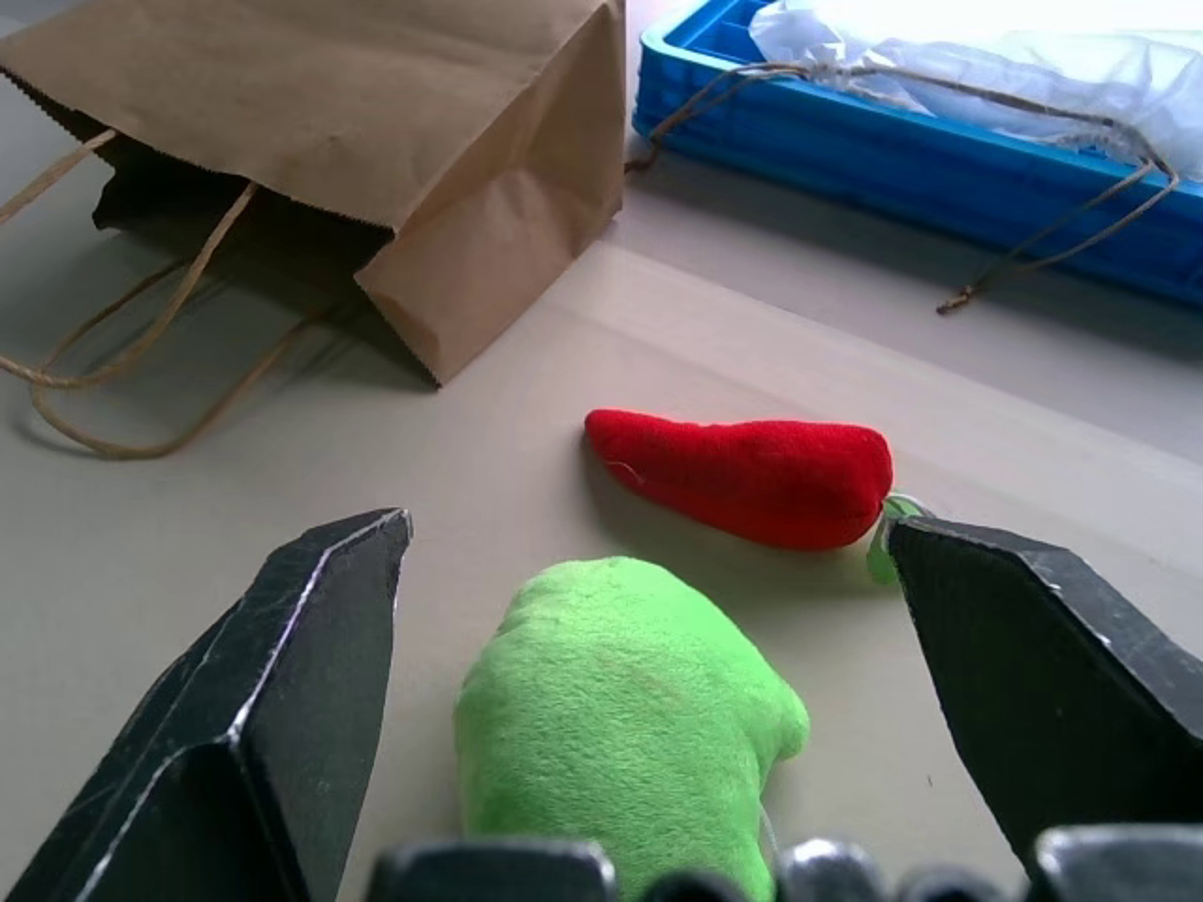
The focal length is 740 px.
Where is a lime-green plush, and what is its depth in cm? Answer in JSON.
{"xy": [624, 722], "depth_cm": 14.4}
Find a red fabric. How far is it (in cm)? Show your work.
Location: (782, 483)
Endpoints: (614, 474), (888, 491)
Size in the image = sqrt((888 - 614)^2 + (491 - 474)^2) = 275 px
Actual size: about 8.6 cm
Depth = focal length * actual size / size in the image = 740 * 8.6 / 275 = 23.1 cm
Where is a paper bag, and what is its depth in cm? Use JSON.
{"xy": [453, 123], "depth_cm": 25.8}
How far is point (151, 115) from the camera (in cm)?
27.0
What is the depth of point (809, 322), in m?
0.316
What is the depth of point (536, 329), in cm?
30.4
